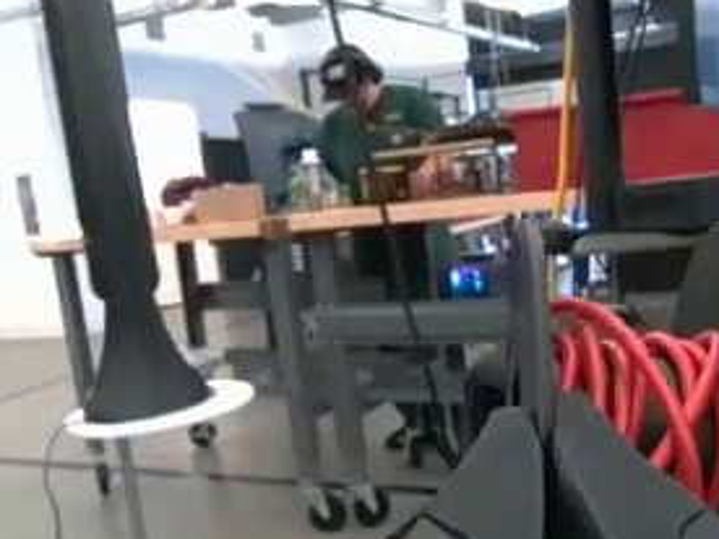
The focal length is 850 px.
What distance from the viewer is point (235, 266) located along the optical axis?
11.604 ft

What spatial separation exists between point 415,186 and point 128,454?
109.4cm

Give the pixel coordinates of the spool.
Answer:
(524, 358)

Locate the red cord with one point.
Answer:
(647, 391)

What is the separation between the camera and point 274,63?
5.61m

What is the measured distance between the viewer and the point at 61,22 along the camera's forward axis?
5.899ft

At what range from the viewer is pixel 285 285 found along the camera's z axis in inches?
103.15

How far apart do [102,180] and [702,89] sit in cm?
134.9

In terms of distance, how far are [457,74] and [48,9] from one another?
4298 millimetres

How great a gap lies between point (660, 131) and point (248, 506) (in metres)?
1.99

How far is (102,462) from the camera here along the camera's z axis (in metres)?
3.53

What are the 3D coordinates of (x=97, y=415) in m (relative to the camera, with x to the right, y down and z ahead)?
(-0.538, 0.306, 1.824)

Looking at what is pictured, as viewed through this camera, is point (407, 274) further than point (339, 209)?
Yes

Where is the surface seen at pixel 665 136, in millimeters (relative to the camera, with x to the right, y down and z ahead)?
(635, -276, 1693)

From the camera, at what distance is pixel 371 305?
2.59 m

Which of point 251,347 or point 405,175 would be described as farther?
point 251,347

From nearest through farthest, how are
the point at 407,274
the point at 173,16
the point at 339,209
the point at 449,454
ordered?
1. the point at 339,209
2. the point at 407,274
3. the point at 449,454
4. the point at 173,16

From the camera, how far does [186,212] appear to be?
9.056 ft

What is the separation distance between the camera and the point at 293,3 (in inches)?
220.78
